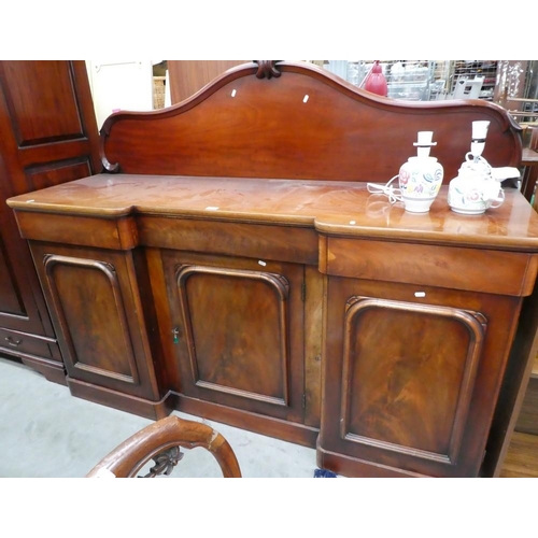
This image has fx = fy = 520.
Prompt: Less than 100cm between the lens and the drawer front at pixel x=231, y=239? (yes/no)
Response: No.

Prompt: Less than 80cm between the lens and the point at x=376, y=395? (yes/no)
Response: No.

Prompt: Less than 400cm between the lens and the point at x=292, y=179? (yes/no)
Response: Yes.

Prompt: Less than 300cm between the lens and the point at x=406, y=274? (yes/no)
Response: Yes.

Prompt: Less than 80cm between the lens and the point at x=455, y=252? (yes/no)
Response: No.

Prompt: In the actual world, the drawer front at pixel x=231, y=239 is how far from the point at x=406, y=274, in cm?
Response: 63.9cm.

